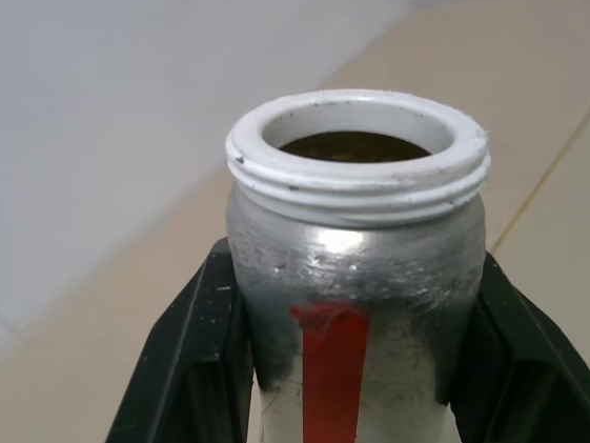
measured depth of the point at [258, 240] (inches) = 2.4
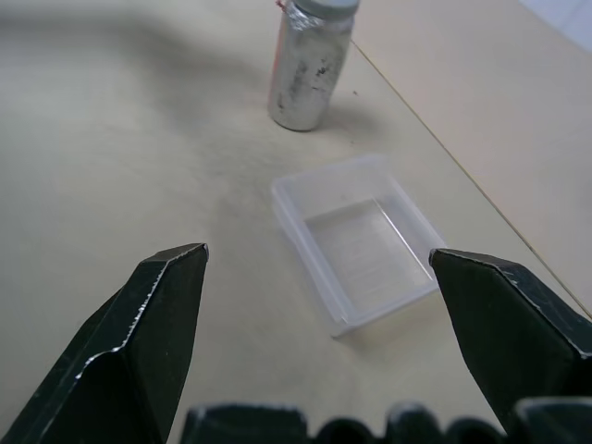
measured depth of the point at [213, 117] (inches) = 13.0
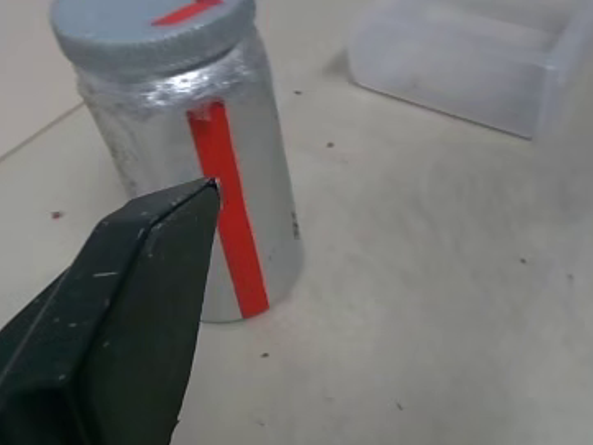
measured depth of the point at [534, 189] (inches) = 9.5
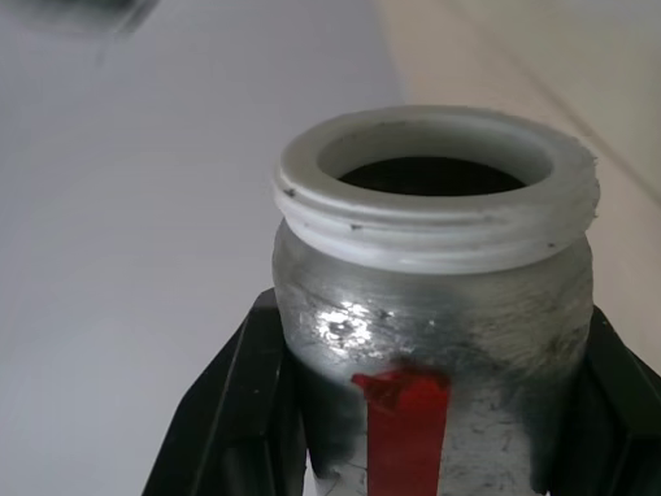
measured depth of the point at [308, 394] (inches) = 2.8
